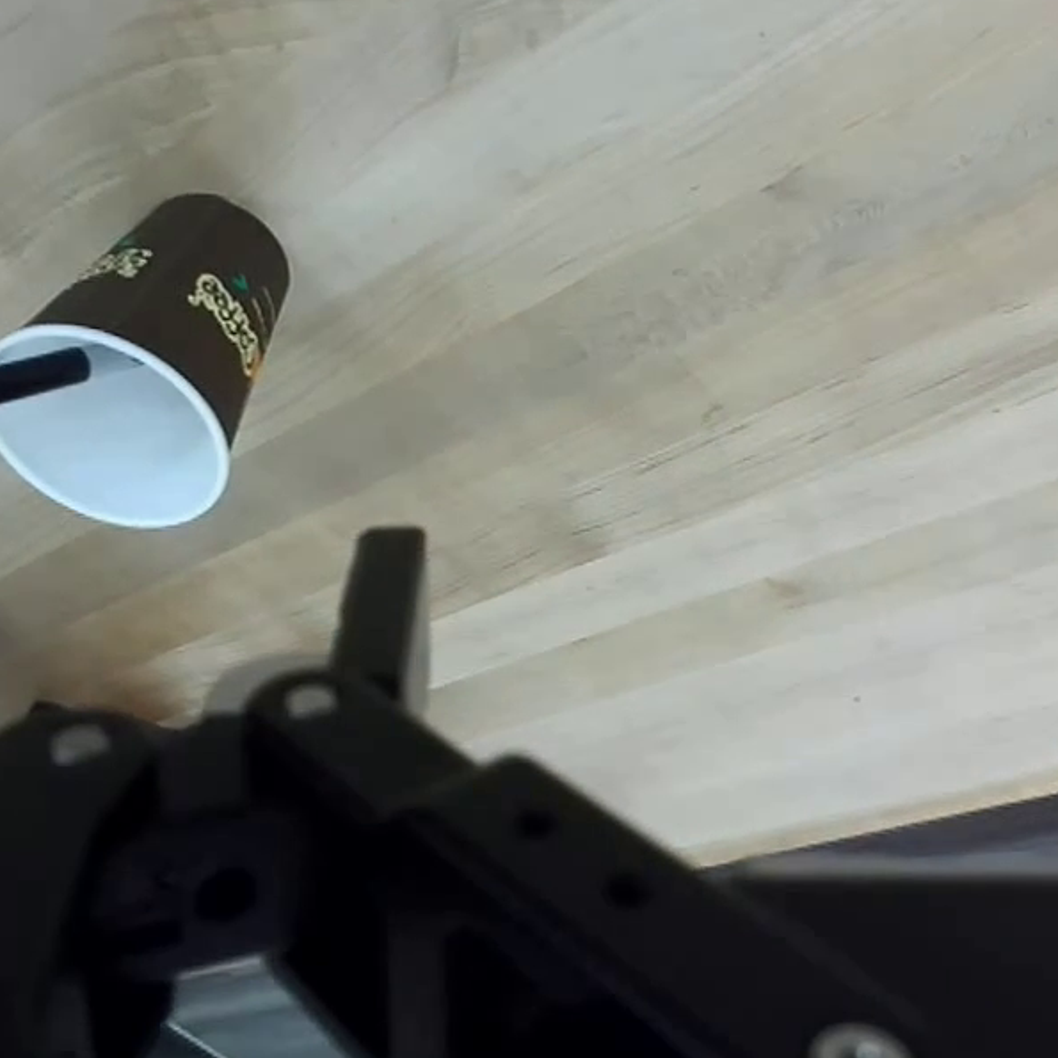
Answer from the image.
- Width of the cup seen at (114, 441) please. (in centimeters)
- 7.9 cm.
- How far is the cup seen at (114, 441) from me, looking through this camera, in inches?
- 19.0 in.
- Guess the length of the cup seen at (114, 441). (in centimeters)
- 12.4 cm.
